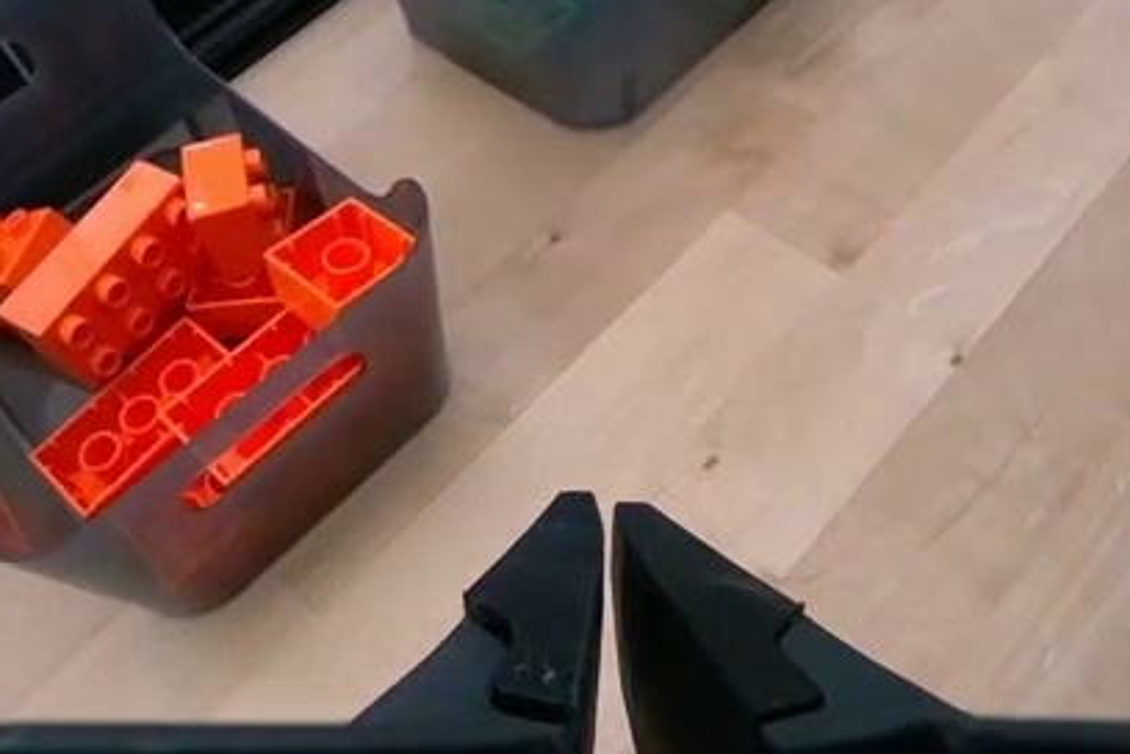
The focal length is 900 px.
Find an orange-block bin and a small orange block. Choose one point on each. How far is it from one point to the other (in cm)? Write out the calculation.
Orange-block bin: pixel (92, 306), depth ≈ 26.6 cm
Small orange block: pixel (344, 250), depth ≈ 24.8 cm
Difference in the image plane ≈ 8.0 cm
Depth difference = 26.6 - 24.8 = 1.8 cm
Straight-line distance = √(difference in the image plane² + depth difference²) = √(8.0² + 1.8²) = 8.2 cm
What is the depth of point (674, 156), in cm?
33.4
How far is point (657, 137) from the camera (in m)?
0.339
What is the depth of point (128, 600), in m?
0.249
